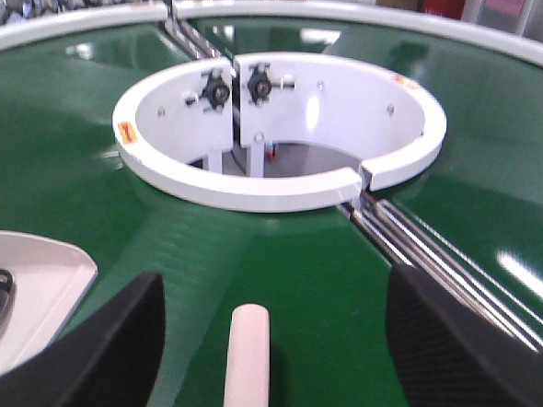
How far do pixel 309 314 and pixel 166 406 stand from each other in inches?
7.17

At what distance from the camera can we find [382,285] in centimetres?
57.3

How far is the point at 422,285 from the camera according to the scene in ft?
0.347

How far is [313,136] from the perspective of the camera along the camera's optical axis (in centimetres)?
117.5

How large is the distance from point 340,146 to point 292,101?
17.0 cm

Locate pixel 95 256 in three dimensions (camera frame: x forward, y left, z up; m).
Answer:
(0.596, 0.228, -0.068)

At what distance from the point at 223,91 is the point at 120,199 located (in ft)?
1.515

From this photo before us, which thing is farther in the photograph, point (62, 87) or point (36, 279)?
point (62, 87)

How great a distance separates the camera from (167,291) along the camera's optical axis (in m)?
0.555

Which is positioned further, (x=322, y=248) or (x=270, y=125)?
(x=270, y=125)

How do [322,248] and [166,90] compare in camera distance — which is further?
[166,90]

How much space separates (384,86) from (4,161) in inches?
30.73

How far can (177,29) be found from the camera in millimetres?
1373

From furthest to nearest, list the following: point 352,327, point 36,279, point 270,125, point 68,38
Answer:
1. point 68,38
2. point 270,125
3. point 36,279
4. point 352,327

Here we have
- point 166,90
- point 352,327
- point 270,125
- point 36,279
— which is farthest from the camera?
point 270,125

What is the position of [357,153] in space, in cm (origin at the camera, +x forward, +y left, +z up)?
(112.2, -21.4, 12.5)

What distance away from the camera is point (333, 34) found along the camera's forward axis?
141.5 cm

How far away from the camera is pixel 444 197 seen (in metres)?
0.737

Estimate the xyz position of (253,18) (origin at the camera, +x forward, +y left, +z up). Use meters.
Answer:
(1.521, 0.060, 0.625)

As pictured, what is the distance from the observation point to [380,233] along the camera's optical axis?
2.156ft

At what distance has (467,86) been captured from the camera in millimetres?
1116

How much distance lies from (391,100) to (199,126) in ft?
1.471

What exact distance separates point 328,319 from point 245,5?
1.296 m
